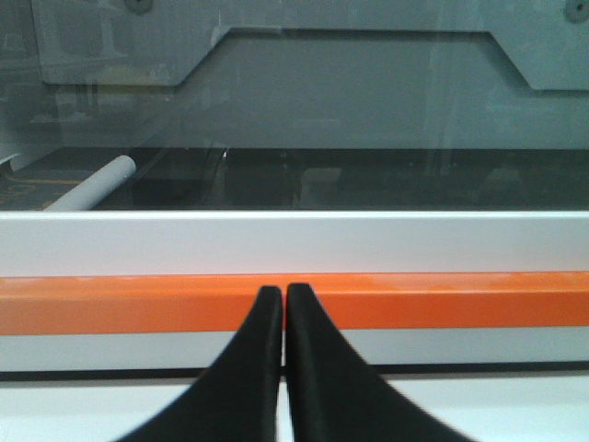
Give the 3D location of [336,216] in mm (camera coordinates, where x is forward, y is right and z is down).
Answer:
(248, 29, 7)

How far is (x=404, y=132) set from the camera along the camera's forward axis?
97.6 cm

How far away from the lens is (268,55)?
0.914m

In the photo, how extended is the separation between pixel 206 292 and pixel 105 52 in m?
0.789

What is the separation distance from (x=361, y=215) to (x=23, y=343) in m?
0.206

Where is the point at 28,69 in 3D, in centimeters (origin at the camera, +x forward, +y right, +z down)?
(84.4, -47.3, -25.0)

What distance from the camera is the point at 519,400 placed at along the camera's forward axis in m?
0.266

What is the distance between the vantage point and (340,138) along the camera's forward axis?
0.977 metres

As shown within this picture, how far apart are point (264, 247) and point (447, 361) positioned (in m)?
0.140

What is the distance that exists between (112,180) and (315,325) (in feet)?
1.992

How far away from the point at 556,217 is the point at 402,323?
0.104 m

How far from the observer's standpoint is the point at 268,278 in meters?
0.254

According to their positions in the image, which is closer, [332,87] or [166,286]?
[166,286]

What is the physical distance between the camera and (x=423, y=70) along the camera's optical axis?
36.68 inches

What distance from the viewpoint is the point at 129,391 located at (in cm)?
26.6

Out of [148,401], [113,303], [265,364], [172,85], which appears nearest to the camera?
[265,364]

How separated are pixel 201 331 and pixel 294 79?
750 millimetres

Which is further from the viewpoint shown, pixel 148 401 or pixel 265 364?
pixel 148 401

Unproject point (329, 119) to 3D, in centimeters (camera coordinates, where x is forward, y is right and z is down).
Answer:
(96.2, 10.0, -18.0)

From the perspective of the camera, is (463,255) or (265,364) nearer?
(265,364)

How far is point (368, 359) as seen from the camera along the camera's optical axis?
27.8 centimetres

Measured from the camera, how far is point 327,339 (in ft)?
0.285

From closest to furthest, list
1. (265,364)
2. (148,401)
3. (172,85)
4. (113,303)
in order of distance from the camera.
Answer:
(265,364)
(113,303)
(148,401)
(172,85)
